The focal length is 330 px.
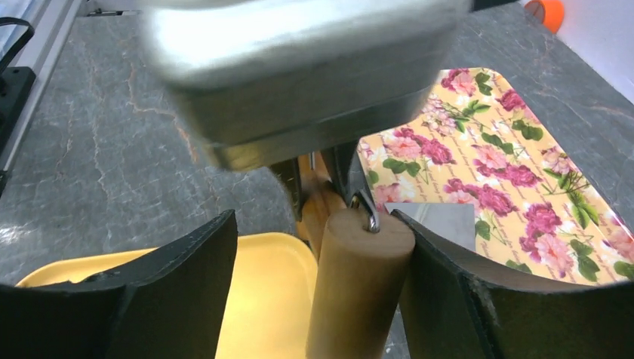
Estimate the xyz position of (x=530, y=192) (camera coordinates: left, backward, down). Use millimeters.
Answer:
(-207, -315, 13)

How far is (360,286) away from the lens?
10.4cm

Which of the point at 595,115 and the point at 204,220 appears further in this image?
the point at 595,115

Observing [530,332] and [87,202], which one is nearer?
[530,332]

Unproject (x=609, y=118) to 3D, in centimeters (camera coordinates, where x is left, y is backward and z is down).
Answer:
(-35.5, -39.5, -7.5)

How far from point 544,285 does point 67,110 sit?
1.420ft

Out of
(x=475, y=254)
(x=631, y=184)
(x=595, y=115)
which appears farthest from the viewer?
(x=595, y=115)

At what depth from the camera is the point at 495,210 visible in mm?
300

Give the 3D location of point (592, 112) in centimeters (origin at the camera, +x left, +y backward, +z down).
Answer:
(-33.7, -39.8, -8.2)

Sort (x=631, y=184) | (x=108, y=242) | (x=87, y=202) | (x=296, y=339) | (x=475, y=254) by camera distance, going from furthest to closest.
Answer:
(x=631, y=184) > (x=87, y=202) > (x=108, y=242) > (x=296, y=339) > (x=475, y=254)

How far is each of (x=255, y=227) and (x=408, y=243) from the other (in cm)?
19.4

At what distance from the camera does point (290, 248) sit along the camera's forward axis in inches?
10.46

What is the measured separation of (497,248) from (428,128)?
0.14 m

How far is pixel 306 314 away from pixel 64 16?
520mm

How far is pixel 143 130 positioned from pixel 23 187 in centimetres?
11.2

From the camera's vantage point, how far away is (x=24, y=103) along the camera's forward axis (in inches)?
13.68

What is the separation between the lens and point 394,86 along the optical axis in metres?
0.05

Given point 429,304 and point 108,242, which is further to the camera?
point 108,242

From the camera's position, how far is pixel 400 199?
302 mm

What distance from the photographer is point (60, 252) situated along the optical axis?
0.843 ft

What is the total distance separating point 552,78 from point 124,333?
538mm

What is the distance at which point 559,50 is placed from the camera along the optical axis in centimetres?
47.7

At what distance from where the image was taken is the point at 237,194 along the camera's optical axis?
0.30 meters
